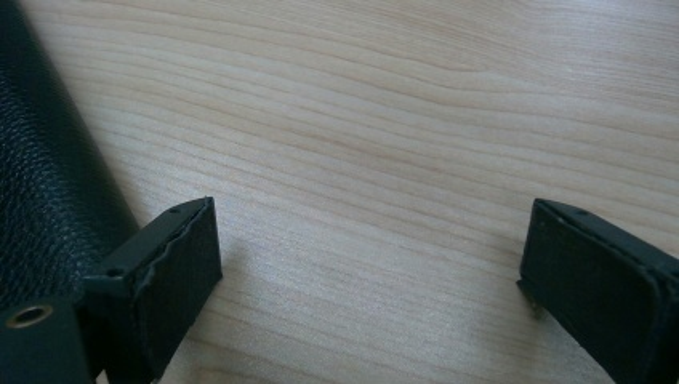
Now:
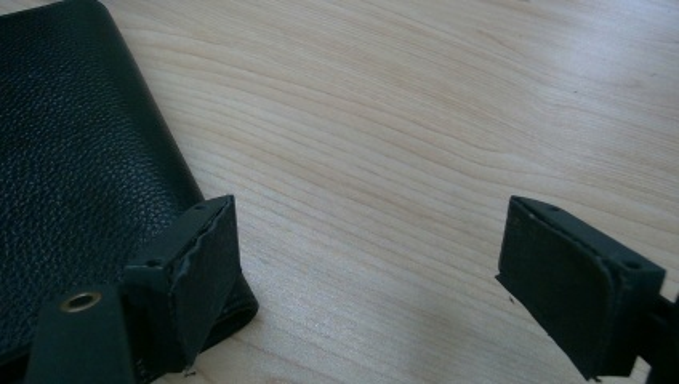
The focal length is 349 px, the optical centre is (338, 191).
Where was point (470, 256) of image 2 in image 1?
[440, 198]
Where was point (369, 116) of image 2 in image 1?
[314, 47]
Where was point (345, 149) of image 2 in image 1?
[285, 89]
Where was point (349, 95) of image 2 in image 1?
[290, 26]
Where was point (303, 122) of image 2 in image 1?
[235, 64]
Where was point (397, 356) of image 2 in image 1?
[352, 326]
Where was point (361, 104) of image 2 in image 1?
[304, 35]
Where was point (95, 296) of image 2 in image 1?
on the gripper
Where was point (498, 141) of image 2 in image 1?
[472, 59]
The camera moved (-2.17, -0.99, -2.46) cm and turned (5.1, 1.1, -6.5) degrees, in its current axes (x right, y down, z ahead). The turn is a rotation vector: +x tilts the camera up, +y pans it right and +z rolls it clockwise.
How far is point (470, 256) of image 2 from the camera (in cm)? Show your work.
Same point in image 1: (440, 198)
Lens distortion: small
With the camera's turn undone = (440, 198) rotated by (-5.1, -1.1, 6.5) degrees = (430, 240)
Parallax in x = 430 - 470 = -40 px
Pixels from centre = 430 - 338 = 92 px
Depth = (focal length · move right - pixels from centre · move ahead) / parallax = (349 · (-2.17) - 92 · (-2.46)) / (-40) = (-757.33 - (-226.32)) / (-40) = -531.01 / (-40) = 13.3 cm
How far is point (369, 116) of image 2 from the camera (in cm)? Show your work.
Same point in image 1: (314, 47)
Lens distortion: small
With the camera's turn undone = (314, 47) rotated by (-5.1, -1.1, 6.5) degrees = (322, 80)
Parallax in x = 322 - 369 = -47 px
Pixels from centre = 322 - 338 = -16 px
Depth = (focal length · move right - pixels from centre · move ahead) / parallax = (349 · (-2.17) - (-16) · (-2.46)) / (-47) = (-757.33 - 39.36) / (-47) = -796.69 / (-47) = 17.0 cm
